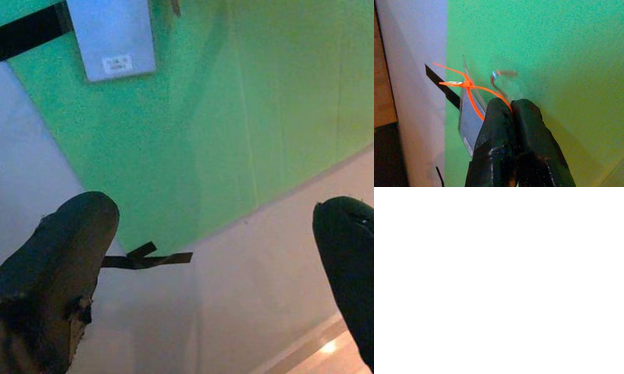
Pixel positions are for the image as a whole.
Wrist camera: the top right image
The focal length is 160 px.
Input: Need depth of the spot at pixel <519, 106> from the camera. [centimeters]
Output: Roughly 9.4 centimeters from the viewpoint.
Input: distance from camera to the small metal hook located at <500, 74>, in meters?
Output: The depth is 0.109 meters.
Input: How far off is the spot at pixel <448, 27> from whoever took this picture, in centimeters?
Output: Approximately 13.7 centimeters.
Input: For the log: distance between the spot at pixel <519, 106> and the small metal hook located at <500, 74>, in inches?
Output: I get 1.1 inches.
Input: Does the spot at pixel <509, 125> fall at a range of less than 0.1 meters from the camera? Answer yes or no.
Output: yes
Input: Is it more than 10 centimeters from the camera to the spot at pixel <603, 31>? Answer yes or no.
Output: no
